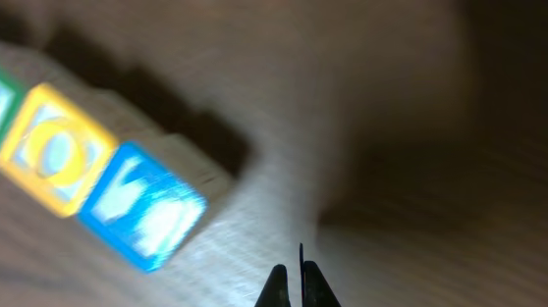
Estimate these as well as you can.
Prompt: If this image were displayed normally, would the green cube at 0,93 show up on the left or right half?
Response: left

Prompt: If the items were listed from top to bottom as they appear in the image, would the yellow cube at 59,147 come before the green cube at 0,93?
Response: no

